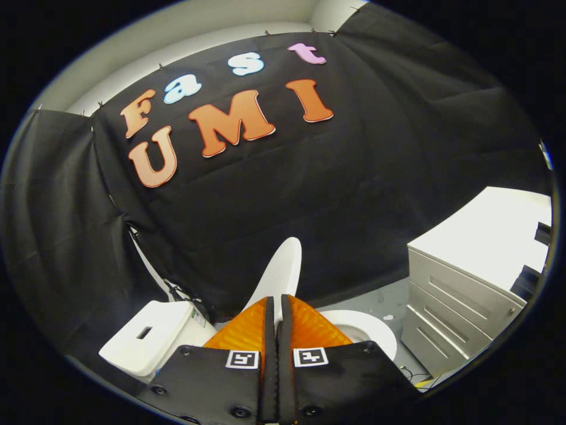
what is distance of pixel 430,276 to the camera
No need to be exact.
Answer: About 14 in.
what depth is pixel 261,177 at
No need to be exact.
Answer: About 38 in.
Depth estimate for pixel 147,233, please. No need to be exact.
Answer: About 43 in.
